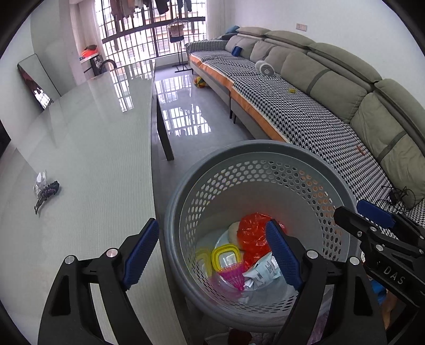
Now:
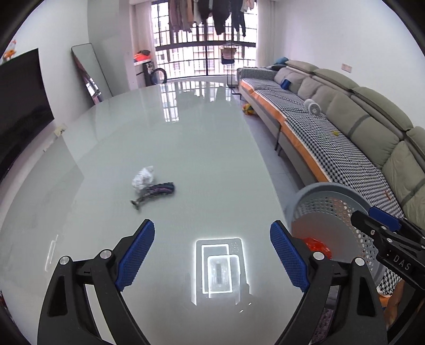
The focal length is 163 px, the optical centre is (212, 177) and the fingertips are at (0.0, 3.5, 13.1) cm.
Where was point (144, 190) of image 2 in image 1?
[39, 194]
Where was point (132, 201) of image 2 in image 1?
[34, 207]
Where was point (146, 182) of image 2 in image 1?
[40, 185]
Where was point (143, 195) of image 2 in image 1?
[38, 200]
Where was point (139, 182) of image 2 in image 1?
[36, 187]
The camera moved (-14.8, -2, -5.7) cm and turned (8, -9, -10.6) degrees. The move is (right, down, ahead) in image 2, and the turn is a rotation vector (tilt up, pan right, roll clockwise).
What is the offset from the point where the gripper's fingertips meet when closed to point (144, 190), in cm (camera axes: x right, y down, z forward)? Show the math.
Match in image 1: (39, 194)
Lens distortion: too large to triangulate
Depth by eye: about 24.3 cm
Right of the camera: about -10.9 cm
Down from the camera: about 2.0 cm
Offset = (right, down, depth) - fingertips = (-10.9, 2.0, 24.3) - (0.0, 3.5, 13.1) = (-10.9, -1.5, 11.2) cm
Would closing now pinch that exact spot? no
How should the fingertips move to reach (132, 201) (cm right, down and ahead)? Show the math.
Match in image 1: (34, 207)
Lens distortion: too large to triangulate
Depth by eye: about 23.4 cm
Right of the camera: about -12.7 cm
Down from the camera: about 3.7 cm
Offset = (right, down, depth) - fingertips = (-12.7, 3.7, 23.4) - (0.0, 3.5, 13.1) = (-12.7, 0.2, 10.3) cm
Would closing now pinch that exact spot? no
